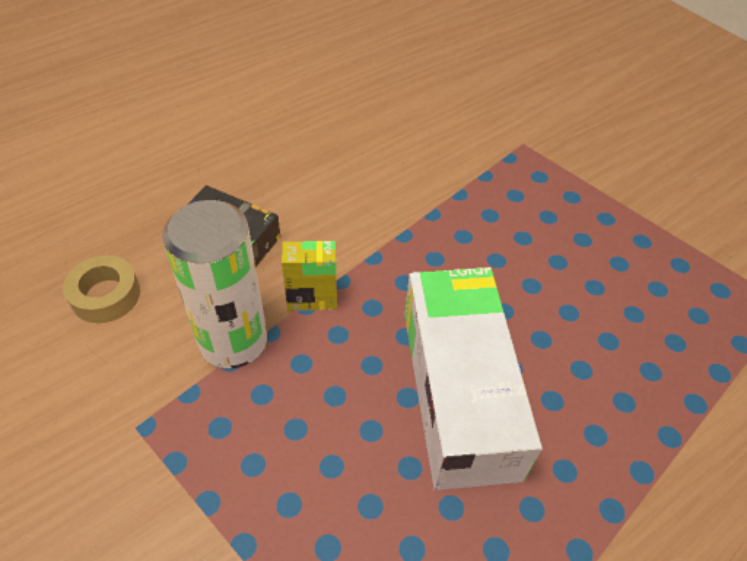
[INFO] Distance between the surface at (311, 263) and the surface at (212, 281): 95mm
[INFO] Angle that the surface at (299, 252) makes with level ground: 0°
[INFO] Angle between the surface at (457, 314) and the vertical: 90°
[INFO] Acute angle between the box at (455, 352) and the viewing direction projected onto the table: 9°
